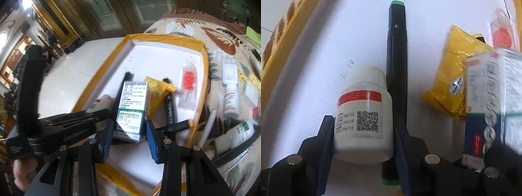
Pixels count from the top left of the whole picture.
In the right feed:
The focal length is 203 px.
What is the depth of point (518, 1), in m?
0.202
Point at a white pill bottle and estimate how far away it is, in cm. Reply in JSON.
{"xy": [363, 109], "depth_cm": 10.6}
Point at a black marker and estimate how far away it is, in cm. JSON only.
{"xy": [396, 56], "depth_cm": 15.2}
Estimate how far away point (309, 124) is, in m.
0.135
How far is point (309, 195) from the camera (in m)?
0.066
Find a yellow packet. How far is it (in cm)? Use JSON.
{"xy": [455, 72], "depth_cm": 14.5}
